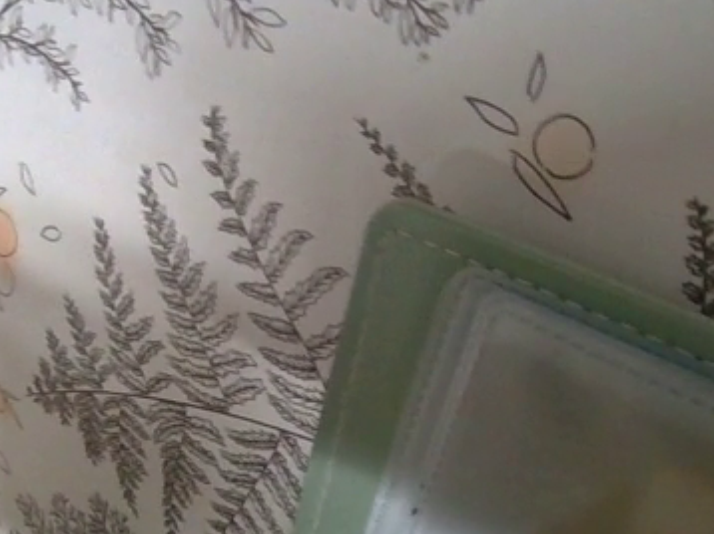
[request] How do the spot at pixel (294, 204) and the spot at pixel (651, 138) compare, which is closer to the camera?
[reply] The spot at pixel (651, 138).
[request] How do the card holder @ (352, 443) and the spot at pixel (116, 513) compare, which is closer to the camera?
[reply] The card holder @ (352, 443).
[request] How do the spot at pixel (102, 453) and the spot at pixel (361, 505) compare, which is closer to the camera?
[reply] The spot at pixel (361, 505).
[request] I'd like the distance from the camera to the spot at pixel (154, 56). (Unit: cm)
[reply] 12.7 centimetres.
[request] What distance is the spot at pixel (407, 501) from the camera at? (Unit: cm)
[reply] 11.2 centimetres.
[request] How far is it from the card holder @ (352, 443) over to the spot at pixel (154, 56)? (Unit: cm)
[reply] 7.0 centimetres.
[request] Give an estimate of the distance between the spot at pixel (361, 505) and the spot at pixel (651, 138). (Unit: cm)
[reply] 6.7 centimetres.
